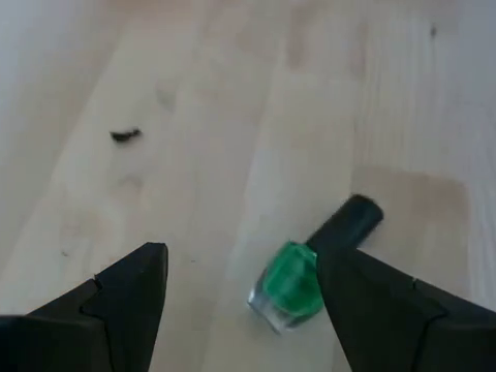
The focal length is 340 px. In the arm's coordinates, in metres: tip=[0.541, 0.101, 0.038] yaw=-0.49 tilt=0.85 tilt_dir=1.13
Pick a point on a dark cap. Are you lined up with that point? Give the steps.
Dark cap: pixel (349, 221)
Going straight down, the gripper lands at: (240, 272)
Error right in the image: about 0.045 m
Error up in the image: about 0.017 m
Image right, in the arm's axes = (cos(yaw), sin(yaw)) = (cos(-0.49), sin(-0.49)) = (0.882, -0.471)
Image up, in the arm's axes = (-sin(yaw), cos(yaw)) = (0.471, 0.882)
Move = error right * image right + error up * image up = 0.045 * (0.882, -0.471) + 0.017 * (0.471, 0.882) = (0.048, -0.006) m
Target = tip + move = (0.541, 0.101) + (0.048, -0.006) = (0.589, 0.095) m
Length of the move = sqrt(0.048^2 + (-0.006)^2) = 0.048 m
Lined up (within 0.02 m)? 0.048 >= 0.02, so no
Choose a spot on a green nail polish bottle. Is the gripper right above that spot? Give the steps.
Green nail polish bottle: pixel (292, 286)
Going straight down, the gripper lands at: (240, 272)
Error right in the image: about 0.019 m
Error up in the image: about -0.008 m
Image right, in the arm's axes = (cos(yaw), sin(yaw)) = (cos(-0.49), sin(-0.49)) = (0.882, -0.471)
Image up, in the arm's axes = (-sin(yaw), cos(yaw)) = (0.471, 0.882)
Move = error right * image right + error up * image up = 0.019 * (0.882, -0.471) + (-0.008) * (0.471, 0.882) = (0.013, -0.016) m
Target = tip + move = (0.541, 0.101) + (0.013, -0.016) = (0.554, 0.085) m
Length of the move = sqrt(0.013^2 + (-0.016)^2) = 0.021 m
Lined up (within 0.02 m)? 0.021 >= 0.02, so no
